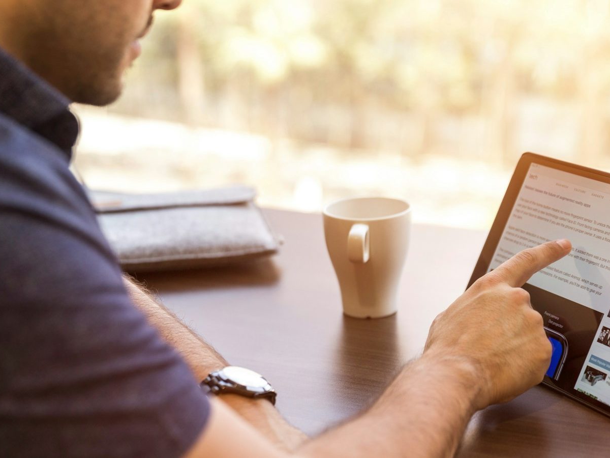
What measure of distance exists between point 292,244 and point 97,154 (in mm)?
4078

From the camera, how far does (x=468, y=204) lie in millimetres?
4123

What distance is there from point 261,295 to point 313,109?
3669 mm

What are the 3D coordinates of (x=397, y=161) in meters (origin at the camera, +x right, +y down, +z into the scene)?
(0.62, -0.45, 4.45)

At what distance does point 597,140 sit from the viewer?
3.86 meters

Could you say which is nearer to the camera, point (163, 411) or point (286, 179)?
point (163, 411)

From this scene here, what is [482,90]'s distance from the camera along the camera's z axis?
4.09 m

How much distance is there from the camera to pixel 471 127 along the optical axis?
4219mm

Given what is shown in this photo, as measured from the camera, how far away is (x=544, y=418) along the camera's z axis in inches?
26.5

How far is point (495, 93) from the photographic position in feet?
13.3

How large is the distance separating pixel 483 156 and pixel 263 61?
1.51m

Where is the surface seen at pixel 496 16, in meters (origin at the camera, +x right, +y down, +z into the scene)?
(1.11, -1.23, 3.84)

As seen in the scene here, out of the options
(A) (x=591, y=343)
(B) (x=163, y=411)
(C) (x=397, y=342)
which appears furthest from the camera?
(C) (x=397, y=342)

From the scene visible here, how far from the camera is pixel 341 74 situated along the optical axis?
438 centimetres

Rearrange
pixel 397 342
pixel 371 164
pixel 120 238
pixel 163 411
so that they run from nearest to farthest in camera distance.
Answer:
1. pixel 163 411
2. pixel 397 342
3. pixel 120 238
4. pixel 371 164

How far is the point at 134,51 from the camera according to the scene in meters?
0.81

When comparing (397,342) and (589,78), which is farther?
(589,78)

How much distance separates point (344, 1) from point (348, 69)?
1.48ft

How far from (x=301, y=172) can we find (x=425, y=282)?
3.62m

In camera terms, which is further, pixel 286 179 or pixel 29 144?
pixel 286 179

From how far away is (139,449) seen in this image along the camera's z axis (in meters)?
0.44

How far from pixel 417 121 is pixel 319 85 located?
691 mm

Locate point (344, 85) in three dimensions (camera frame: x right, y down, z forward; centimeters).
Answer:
(26, -95, 441)
